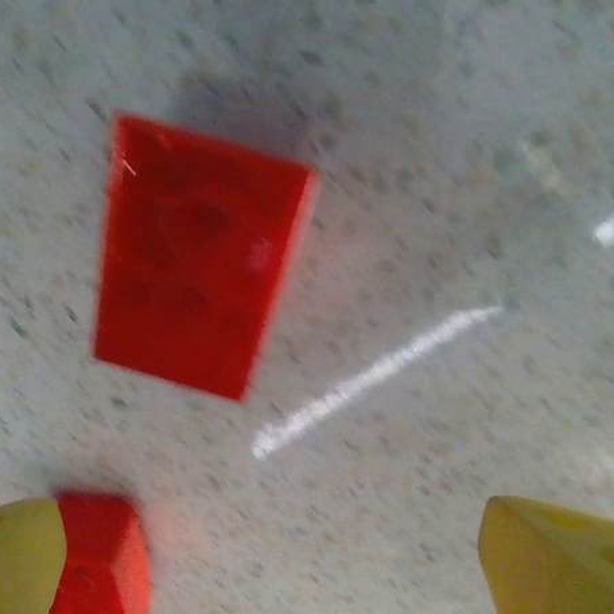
Along the direction of approach, how far does the red lego at (209, 214) lie ahead of the tips?
18 mm.
What planar move lines the claw up with the red lego at (209, 214), no forward motion?
10 mm left and 51 mm up.
